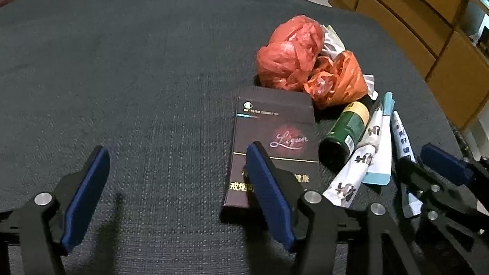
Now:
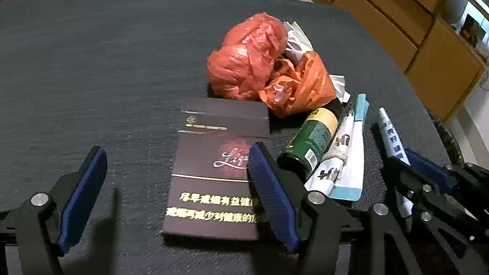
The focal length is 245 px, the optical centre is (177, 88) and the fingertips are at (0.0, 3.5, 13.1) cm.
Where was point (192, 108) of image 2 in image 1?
[247, 96]
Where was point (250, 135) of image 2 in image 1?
[299, 121]
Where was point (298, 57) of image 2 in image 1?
[333, 56]
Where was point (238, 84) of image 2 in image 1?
[285, 76]
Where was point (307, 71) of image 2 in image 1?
[345, 68]
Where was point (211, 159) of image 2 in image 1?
[268, 140]
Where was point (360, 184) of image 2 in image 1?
[388, 170]
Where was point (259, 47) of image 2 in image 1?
[304, 45]
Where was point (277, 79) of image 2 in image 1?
[318, 74]
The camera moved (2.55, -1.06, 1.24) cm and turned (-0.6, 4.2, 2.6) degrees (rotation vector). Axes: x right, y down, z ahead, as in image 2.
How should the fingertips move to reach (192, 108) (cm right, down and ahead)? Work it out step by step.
Same point in image 1: (247, 96)
Lens distortion: small
Without the rotation = (247, 96) rotated by (0.6, -4.2, -2.6) degrees = (228, 91)
Disparity in x = 228 - 192 = 36 px
Pixels from centre = 228 - 177 = 51 px
Depth = (focal length × move right - pixels from centre × move ahead) / disparity = (245 × 2.55 - 51 × 1.24) / 36 = (624.75 - 63.24) / 36 = 561.51 / 36 = 15.6 cm
Right of the camera = (x - centre x) × depth / focal length = (192 - 177) × 15.6 / 245 = 1.0 cm
Down from the camera = (y - centre y) × depth / focal length = (108 - 88) × 15.6 / 245 = 1.3 cm
Offset = (right, down, depth) - fingertips = (1.0, 1.3, 15.6) - (0.0, 3.5, 13.1) = (1.0, -2.2, 2.5) cm
Would the fingertips close on that exact spot? no
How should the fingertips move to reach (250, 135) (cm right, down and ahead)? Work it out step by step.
Same point in image 1: (299, 121)
Lens distortion: too large to triangulate
Depth by eye ≈ 13.3 cm
Right of the camera ≈ 4.2 cm
Down from the camera ≈ 2.7 cm
Offset = (right, down, depth) - fingertips = (4.2, 2.7, 13.3) - (0.0, 3.5, 13.1) = (4.2, -0.8, 0.2) cm
Would the fingertips close on that exact spot? maybe
